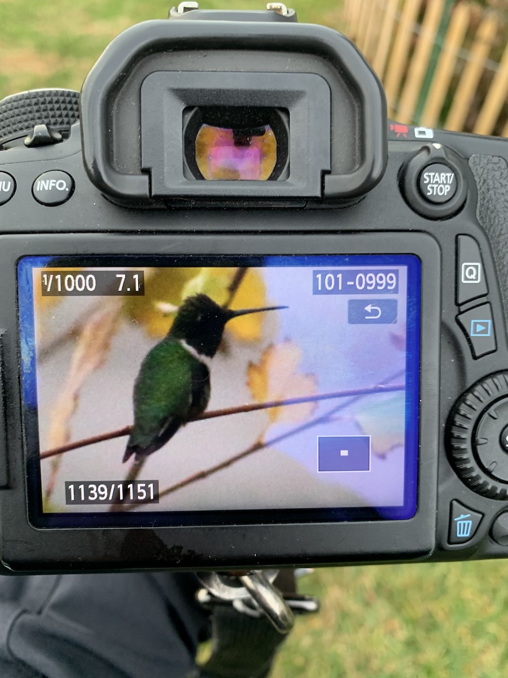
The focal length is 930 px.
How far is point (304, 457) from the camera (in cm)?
16.3
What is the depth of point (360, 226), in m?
0.160
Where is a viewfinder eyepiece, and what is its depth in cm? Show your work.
Position in the image: (236, 143)
Edge pixels: (183, 140), (288, 146)
Size in pixels = √((288 − 183)² + (146 − 140)²) = 105 px
Actual size ≈ 1.8 cm
Distance = focal length × actual size / size in pixels = 930 × 1.8 / 105 = 15.9 cm
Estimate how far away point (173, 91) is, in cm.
15.2
